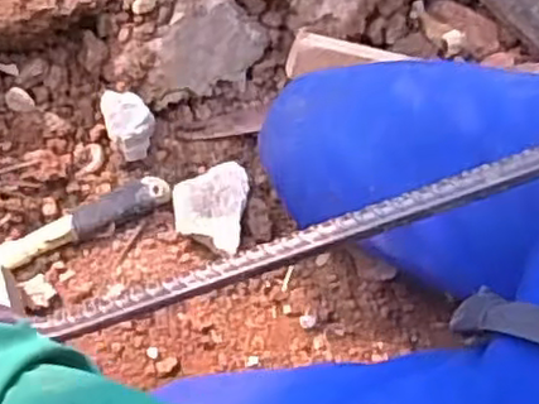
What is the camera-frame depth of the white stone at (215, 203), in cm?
74.0
